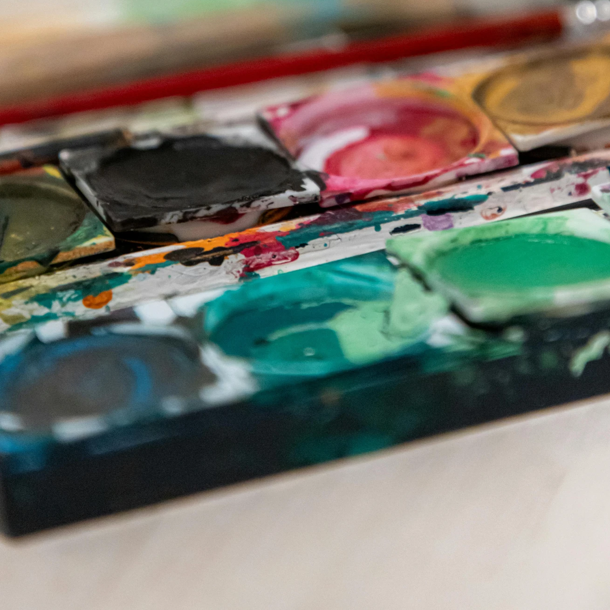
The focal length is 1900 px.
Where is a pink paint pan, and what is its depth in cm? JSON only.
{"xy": [390, 137], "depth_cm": 25.0}
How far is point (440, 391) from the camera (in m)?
0.202
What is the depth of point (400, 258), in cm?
22.0
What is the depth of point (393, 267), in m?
0.219
